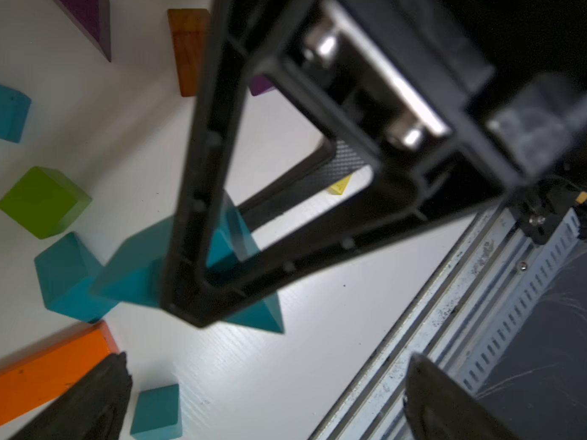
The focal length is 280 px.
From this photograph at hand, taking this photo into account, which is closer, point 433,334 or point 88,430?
point 88,430

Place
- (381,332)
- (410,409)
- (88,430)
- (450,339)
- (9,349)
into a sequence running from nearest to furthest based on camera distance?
(88,430)
(410,409)
(9,349)
(381,332)
(450,339)

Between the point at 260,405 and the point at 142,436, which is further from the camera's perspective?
the point at 260,405

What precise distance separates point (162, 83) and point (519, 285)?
40.4 centimetres

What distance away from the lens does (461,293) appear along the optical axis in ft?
1.031

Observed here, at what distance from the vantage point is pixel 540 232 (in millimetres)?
333

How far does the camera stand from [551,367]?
1.213 ft

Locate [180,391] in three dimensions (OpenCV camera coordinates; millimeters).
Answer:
(-89, 126, 221)

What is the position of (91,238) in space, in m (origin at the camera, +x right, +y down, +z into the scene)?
(-0.143, 0.012, 0.189)

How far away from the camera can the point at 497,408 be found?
0.342 metres

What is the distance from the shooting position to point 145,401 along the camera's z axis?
201 mm

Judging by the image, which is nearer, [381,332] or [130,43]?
[130,43]

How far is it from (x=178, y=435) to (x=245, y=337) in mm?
75

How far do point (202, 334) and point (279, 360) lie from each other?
7.1 cm

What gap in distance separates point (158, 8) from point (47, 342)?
235 mm

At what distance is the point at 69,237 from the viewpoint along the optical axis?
0.590 ft

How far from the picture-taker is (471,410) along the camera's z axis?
0.246 ft

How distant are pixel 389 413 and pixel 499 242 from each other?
202mm

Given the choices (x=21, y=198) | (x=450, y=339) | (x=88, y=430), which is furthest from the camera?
(x=450, y=339)

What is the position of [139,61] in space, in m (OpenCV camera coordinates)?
(-0.110, -0.107, 0.189)

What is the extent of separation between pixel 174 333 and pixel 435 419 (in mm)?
187

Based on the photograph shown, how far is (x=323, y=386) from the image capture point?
26.7 centimetres

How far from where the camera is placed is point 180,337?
0.217 meters
